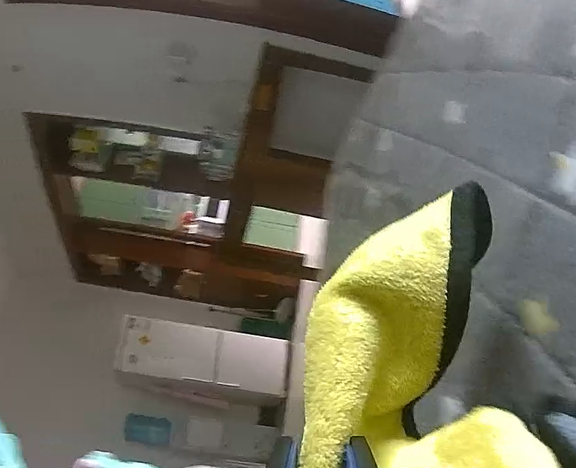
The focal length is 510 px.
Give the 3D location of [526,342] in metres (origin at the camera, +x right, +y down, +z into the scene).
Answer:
(0.082, 0.035, 0.163)

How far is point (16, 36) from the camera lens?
2264mm

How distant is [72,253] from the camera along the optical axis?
413.4cm

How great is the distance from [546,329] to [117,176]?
3374 millimetres

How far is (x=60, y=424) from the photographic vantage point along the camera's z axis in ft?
12.377

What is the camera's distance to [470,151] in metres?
0.239

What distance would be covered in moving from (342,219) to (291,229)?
3361 mm

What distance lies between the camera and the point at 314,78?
2.407 metres

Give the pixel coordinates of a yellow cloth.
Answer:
(384, 325)

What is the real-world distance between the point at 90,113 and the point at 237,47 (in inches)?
38.03

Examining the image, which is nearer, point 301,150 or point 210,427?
point 301,150

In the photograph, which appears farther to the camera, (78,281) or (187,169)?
(78,281)

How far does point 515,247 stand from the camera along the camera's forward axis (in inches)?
7.13

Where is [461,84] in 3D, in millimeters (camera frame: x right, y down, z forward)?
(93, -85, 268)

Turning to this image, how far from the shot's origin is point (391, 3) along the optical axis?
111.22 inches

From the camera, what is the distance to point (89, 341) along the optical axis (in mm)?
4154

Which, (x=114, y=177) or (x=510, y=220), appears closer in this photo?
(x=510, y=220)

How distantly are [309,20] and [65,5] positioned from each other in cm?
112.7
